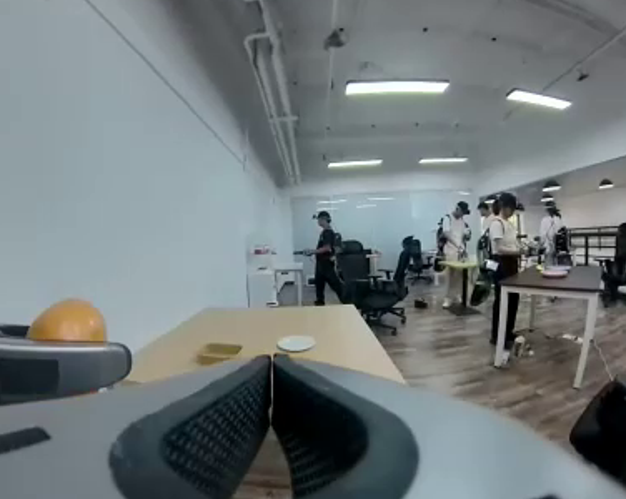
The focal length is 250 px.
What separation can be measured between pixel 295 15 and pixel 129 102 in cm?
221.7

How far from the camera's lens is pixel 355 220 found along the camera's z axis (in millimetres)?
5057

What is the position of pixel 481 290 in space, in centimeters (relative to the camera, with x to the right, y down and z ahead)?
(170.5, 42.2, 234.4)

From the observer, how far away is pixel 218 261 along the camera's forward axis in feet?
6.022

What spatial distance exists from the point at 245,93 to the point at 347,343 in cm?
306.2

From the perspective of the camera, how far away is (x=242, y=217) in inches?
98.88

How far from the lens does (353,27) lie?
2.185 metres

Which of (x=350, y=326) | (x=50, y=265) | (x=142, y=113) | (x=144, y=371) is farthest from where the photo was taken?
(x=350, y=326)

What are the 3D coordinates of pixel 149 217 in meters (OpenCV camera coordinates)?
(-0.722, -0.138, 0.958)

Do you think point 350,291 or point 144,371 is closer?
point 144,371

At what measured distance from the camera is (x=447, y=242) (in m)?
3.702

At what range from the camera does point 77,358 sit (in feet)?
0.302

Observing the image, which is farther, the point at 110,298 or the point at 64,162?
the point at 110,298

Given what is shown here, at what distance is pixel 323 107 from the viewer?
158.01 inches

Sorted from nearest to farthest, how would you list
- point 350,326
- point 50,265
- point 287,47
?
point 50,265 < point 350,326 < point 287,47

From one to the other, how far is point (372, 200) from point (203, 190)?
4.011 m

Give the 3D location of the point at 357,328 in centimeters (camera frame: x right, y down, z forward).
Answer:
(21.3, 37.6, 118.2)

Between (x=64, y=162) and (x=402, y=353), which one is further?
(x=402, y=353)

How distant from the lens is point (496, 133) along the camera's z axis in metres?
4.794

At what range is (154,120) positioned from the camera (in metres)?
0.946

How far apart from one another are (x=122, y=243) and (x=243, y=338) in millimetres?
653

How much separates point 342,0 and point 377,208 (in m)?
3.715

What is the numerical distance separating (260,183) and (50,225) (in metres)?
3.213
